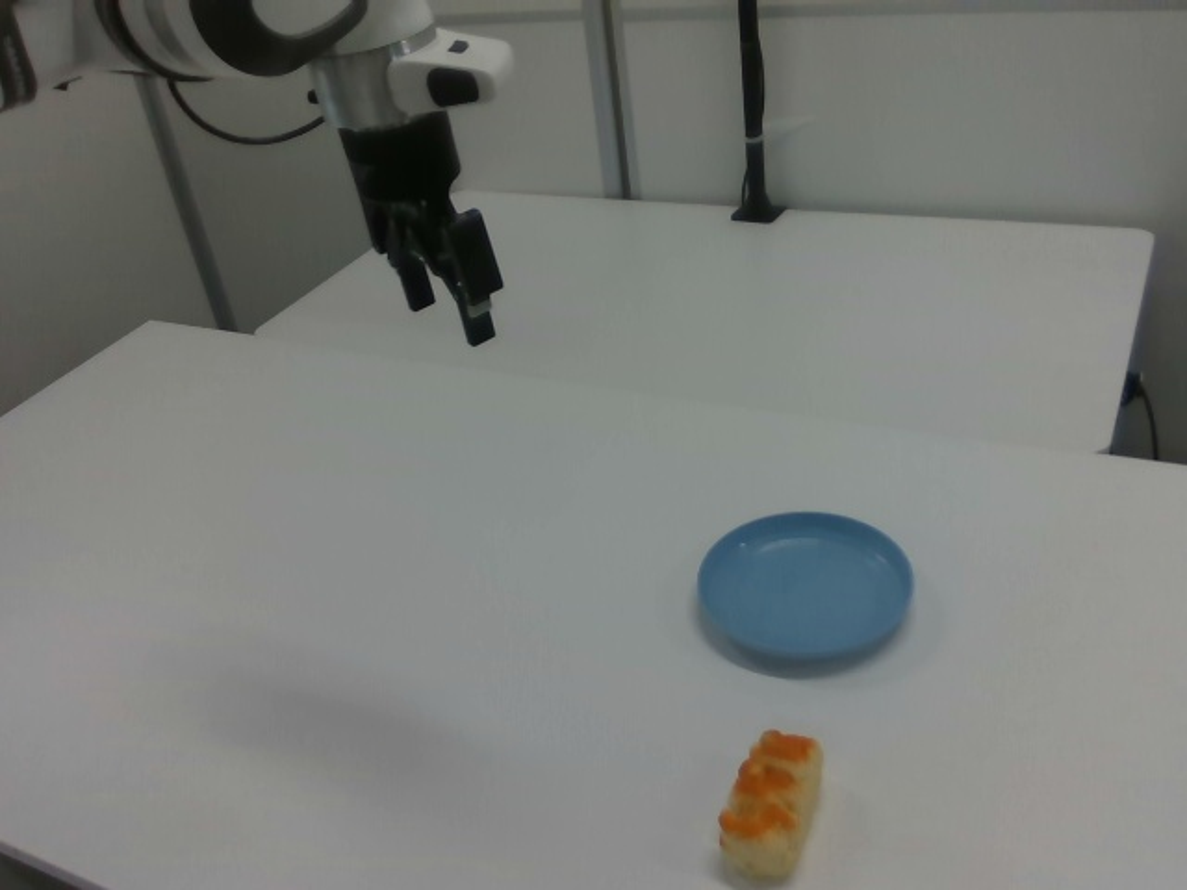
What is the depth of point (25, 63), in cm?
64.5
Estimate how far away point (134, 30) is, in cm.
66.0
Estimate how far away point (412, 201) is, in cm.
78.1
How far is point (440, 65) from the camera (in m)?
0.72
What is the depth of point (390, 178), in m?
0.76
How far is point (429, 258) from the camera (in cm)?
79.5
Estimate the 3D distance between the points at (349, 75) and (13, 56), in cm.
19.1
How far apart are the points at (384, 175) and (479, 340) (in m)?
0.14
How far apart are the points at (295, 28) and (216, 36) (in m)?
0.04
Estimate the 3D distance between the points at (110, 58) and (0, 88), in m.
0.08
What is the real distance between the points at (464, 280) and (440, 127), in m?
0.10
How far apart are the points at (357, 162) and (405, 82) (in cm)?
7.3
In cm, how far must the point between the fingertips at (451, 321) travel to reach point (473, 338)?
5.1
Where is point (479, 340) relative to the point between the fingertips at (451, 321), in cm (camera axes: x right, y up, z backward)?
2.6, -1.8, 4.4
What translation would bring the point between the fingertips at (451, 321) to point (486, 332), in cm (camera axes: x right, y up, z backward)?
3.1, -1.3, 4.6
